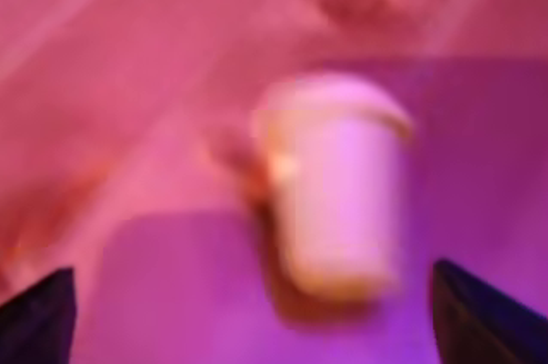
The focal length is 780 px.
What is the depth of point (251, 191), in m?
0.205
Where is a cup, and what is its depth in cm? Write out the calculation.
Position in the image: (334, 134)
Edges: (319, 297), (337, 75)
Size in the image = √((337 − 319)² + (297 − 75)²) = 223 px
Physical size ≈ 5.2 cm
Depth = focal length × physical size ÷ size in the image = 780 × 5.2 ÷ 223 = 18.2 cm
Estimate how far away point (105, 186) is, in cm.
20.5
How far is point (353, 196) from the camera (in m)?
0.174
